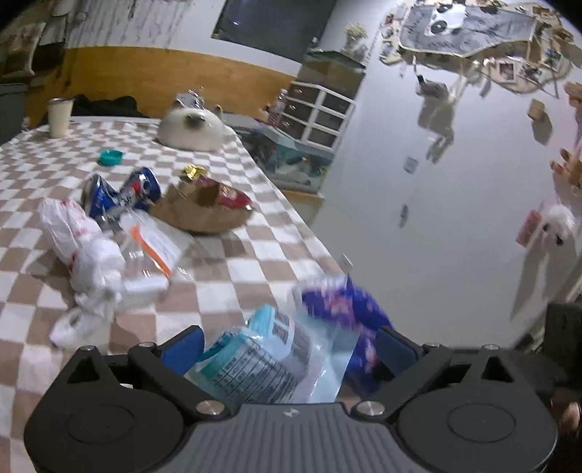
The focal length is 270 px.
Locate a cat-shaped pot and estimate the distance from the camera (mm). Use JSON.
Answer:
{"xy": [191, 131], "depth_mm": 548}

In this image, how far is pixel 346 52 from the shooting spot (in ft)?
3.259

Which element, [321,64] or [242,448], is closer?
[242,448]

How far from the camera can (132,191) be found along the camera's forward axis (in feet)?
0.873

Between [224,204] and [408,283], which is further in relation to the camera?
[408,283]

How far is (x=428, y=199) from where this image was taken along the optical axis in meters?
0.814

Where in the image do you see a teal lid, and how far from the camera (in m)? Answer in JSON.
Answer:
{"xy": [111, 157], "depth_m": 0.402}

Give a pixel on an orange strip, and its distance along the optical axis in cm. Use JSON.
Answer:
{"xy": [150, 251], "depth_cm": 20.9}

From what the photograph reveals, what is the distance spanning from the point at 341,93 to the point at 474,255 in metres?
0.914

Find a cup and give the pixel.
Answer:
(60, 116)

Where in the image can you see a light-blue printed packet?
(255,364)

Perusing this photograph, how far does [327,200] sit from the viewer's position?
132.3 centimetres

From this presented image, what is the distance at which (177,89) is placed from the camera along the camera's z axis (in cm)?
119.3

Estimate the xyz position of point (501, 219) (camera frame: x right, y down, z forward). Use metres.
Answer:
(0.589, -0.128, 0.581)

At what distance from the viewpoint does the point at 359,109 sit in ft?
3.588

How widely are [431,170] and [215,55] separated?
4.263ft

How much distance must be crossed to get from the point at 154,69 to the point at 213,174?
122.2 centimetres

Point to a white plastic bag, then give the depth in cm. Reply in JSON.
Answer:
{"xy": [84, 251], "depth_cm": 16.2}

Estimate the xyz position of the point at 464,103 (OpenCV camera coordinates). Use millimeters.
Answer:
(572, -531, 635)

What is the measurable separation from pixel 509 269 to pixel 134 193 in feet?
2.739

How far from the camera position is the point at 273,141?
3.793 feet

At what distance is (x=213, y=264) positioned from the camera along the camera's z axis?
0.279 m

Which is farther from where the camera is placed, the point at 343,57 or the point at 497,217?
the point at 343,57
